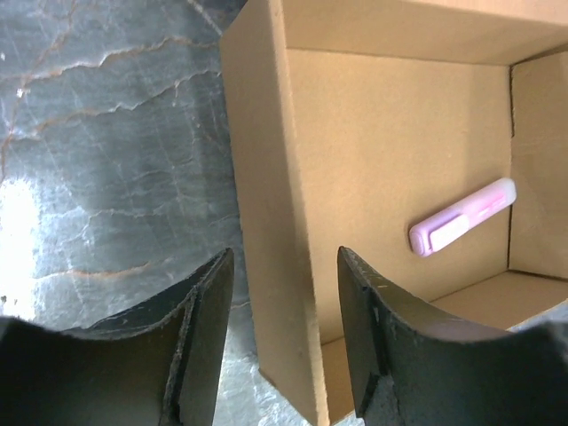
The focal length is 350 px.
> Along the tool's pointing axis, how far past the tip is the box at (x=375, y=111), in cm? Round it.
The box at (x=375, y=111) is 11 centimeters ahead.
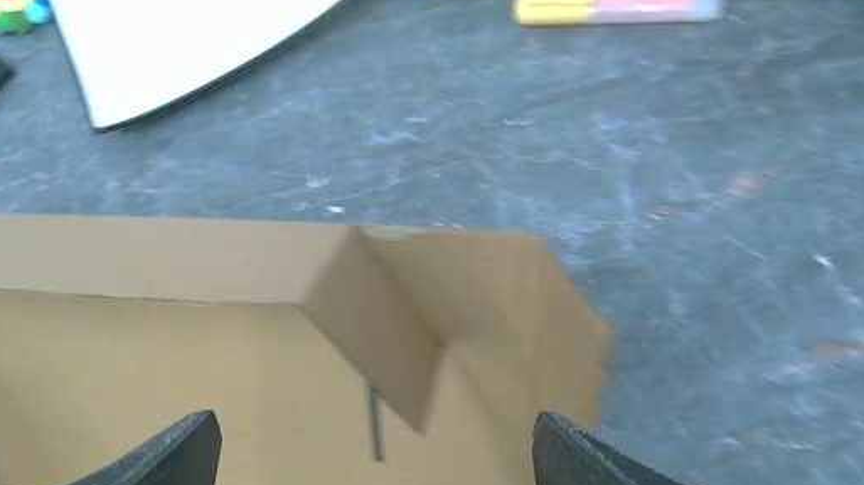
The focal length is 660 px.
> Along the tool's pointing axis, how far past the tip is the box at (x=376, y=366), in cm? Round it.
The box at (x=376, y=366) is 5 centimeters ahead.
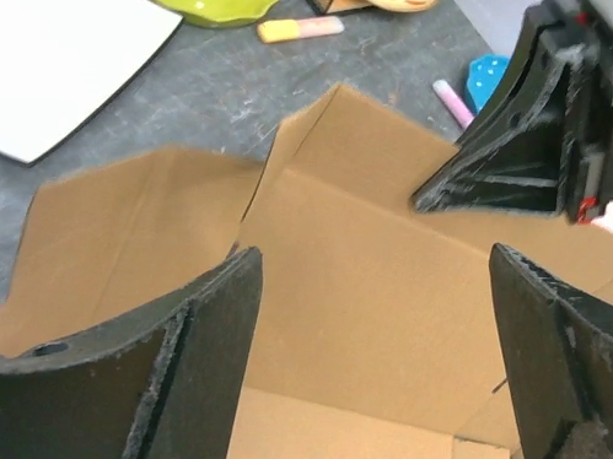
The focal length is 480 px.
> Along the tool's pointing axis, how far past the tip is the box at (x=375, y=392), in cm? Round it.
The box at (x=375, y=392) is 4 centimeters ahead.
